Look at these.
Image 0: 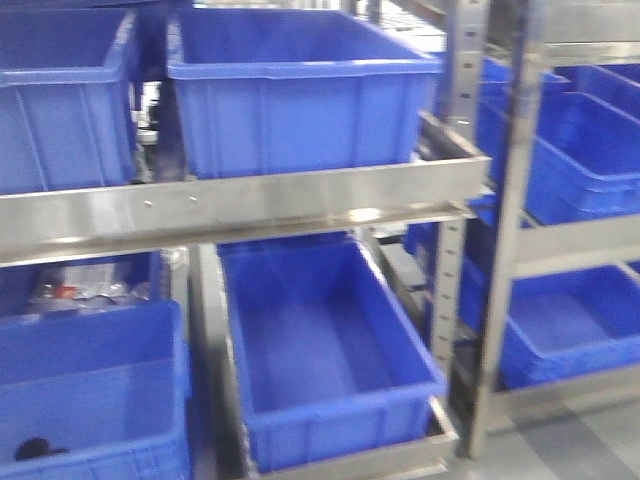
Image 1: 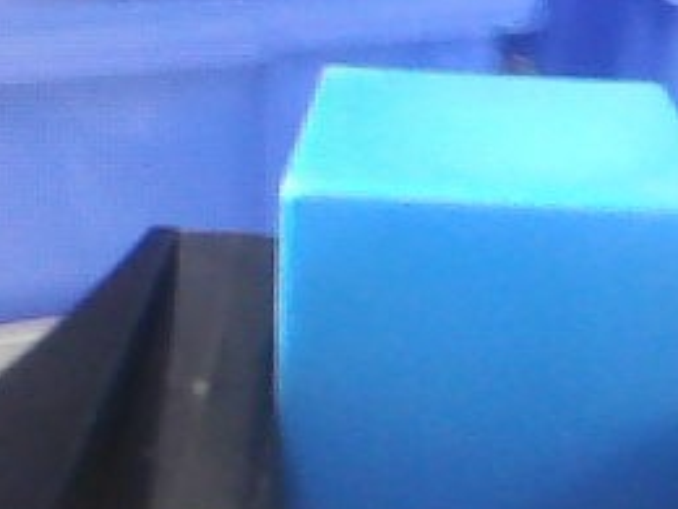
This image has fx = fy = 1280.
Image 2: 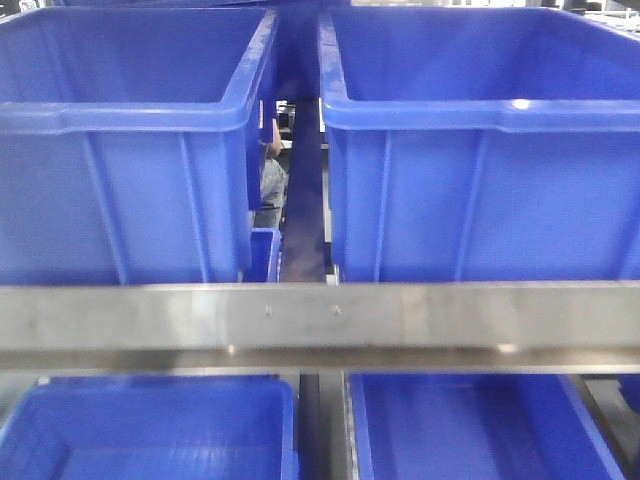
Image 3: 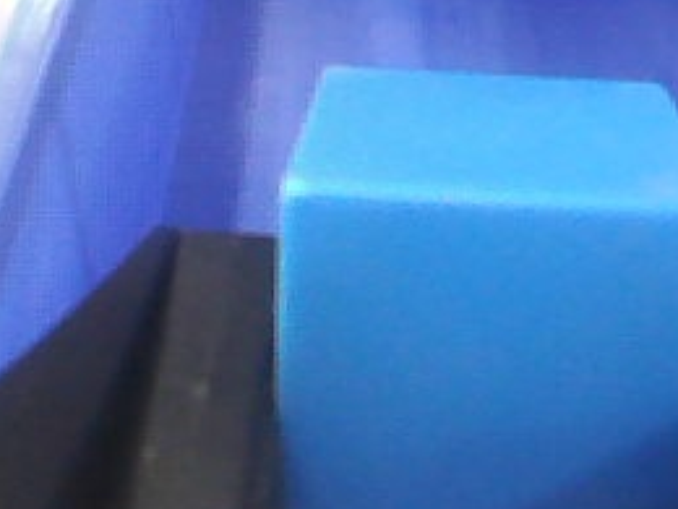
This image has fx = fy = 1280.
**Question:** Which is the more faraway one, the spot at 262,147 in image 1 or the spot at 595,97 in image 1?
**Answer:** the spot at 262,147 in image 1

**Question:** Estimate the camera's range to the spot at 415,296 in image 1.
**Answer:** 0.099 m

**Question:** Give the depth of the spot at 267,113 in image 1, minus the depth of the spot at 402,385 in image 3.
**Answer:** 0.424 m

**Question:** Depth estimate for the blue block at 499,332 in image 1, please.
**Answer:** 0.100 m

